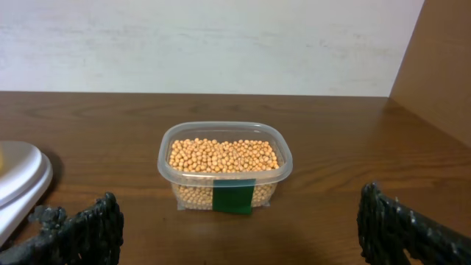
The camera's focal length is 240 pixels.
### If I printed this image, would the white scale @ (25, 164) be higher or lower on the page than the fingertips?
higher

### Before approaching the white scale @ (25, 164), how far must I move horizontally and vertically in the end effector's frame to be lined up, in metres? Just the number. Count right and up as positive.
[-0.261, -0.089]

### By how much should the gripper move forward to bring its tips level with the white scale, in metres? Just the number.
0.177

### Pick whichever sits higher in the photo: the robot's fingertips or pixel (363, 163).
pixel (363, 163)

